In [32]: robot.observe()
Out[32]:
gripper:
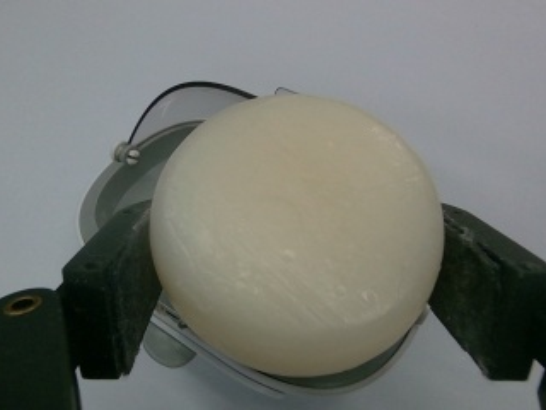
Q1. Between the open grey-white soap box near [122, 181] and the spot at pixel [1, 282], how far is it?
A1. 9.7cm.

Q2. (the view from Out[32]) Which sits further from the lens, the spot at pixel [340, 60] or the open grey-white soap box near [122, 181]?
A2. The spot at pixel [340, 60].

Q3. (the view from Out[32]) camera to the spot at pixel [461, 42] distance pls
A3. 22.3cm.

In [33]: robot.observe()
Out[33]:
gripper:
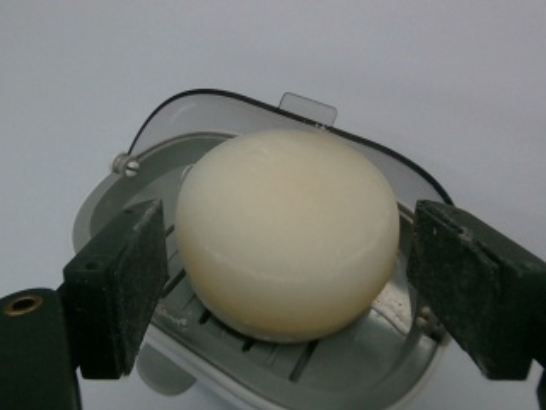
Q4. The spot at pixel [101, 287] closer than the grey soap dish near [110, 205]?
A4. Yep.

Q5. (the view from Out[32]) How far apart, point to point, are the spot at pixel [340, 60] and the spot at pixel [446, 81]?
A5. 6.1cm.

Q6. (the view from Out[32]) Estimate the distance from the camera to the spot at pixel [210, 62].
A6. 24.0cm.

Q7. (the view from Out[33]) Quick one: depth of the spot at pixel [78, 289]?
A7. 6.3cm.

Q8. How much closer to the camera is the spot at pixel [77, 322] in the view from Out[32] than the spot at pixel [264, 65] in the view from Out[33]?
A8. 15.1cm.

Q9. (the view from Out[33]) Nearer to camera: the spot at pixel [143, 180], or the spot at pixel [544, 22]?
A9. The spot at pixel [143, 180].

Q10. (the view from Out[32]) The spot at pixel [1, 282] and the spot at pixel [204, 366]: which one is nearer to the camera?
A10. The spot at pixel [204, 366].

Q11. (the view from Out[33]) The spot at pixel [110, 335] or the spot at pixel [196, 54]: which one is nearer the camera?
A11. The spot at pixel [110, 335].

